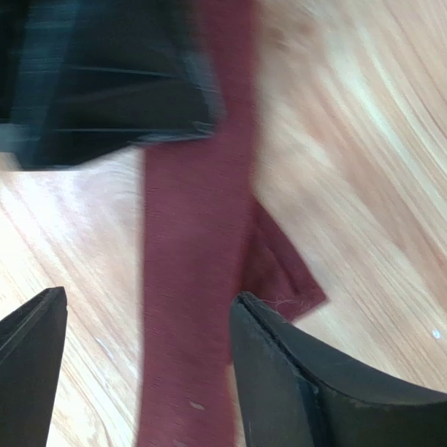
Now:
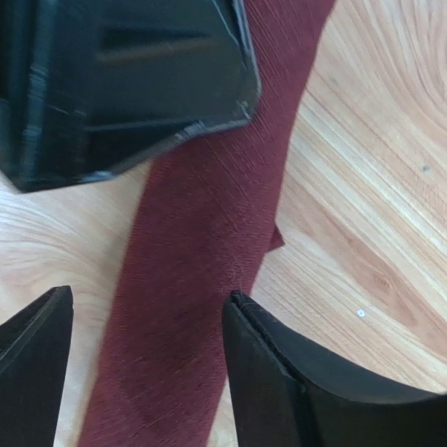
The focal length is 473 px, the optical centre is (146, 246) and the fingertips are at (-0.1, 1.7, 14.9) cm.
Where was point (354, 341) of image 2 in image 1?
[423, 359]
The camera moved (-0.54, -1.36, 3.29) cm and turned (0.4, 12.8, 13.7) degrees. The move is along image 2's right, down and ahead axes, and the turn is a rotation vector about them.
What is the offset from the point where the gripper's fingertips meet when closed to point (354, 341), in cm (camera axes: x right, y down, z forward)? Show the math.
Match in image 1: (423, 359)
Lens distortion: small
With the camera's turn undone = (423, 359) rotated by (-0.4, -12.8, -13.7) degrees = (313, 301)
Shift in x = 313 - 354 = -41 px
Pixels from centre = 313 - 146 = 167 px
Depth = (focal length · move right - pixels from centre · move ahead) / shift = (473 · (-0.54) - 167 · 3.29) / (-41) = (-255.42 - 549.43) / (-41) = -804.85 / (-41) = 19.6 cm
Right of the camera = (x - centre x) · depth / focal length = (354 - 146) · 19.6 / 473 = 8.6 cm
Down from the camera = (y - centre y) · depth / focal length = (341 - 246) · 19.6 / 473 = 3.9 cm
From the fingertips = (right, down, depth) - fingertips = (8.6, 3.9, 19.6) - (-0.1, 1.7, 14.9) = (8.7, 2.2, 4.7) cm
Would the fingertips close on that exact spot? no
